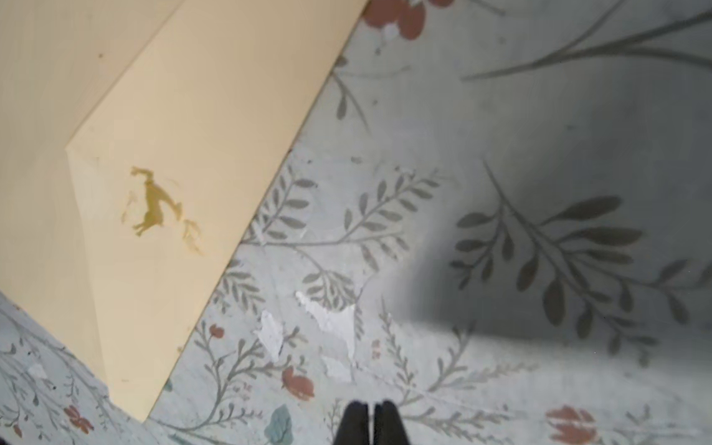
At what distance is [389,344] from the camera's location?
4.70 inches

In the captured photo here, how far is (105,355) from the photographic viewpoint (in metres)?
0.177

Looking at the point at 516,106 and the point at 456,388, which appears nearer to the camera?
the point at 516,106

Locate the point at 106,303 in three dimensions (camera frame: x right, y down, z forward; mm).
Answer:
(-91, 27, 160)

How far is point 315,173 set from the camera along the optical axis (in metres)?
0.104

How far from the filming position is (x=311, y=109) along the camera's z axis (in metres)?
0.097

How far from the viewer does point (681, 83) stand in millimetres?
67

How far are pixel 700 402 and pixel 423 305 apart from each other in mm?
62

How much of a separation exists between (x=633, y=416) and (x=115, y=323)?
6.57 inches

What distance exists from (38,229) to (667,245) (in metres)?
0.191

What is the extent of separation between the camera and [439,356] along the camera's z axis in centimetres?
11.4

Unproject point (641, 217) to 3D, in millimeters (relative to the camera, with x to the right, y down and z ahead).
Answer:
(55, -1, 79)

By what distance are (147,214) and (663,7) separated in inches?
5.35

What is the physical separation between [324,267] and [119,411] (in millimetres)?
150

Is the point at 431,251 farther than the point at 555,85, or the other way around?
the point at 431,251

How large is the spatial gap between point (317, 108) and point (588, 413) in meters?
0.094

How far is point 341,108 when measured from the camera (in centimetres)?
9.4

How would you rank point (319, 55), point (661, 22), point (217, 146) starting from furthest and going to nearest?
point (217, 146)
point (319, 55)
point (661, 22)

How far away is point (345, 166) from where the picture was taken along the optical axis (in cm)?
10.0

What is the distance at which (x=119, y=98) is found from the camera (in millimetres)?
117

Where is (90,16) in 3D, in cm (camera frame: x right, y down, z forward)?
(-6.9, -5.1, 10.8)

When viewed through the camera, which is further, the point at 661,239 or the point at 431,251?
the point at 431,251

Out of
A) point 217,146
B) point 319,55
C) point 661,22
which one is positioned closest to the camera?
point 661,22
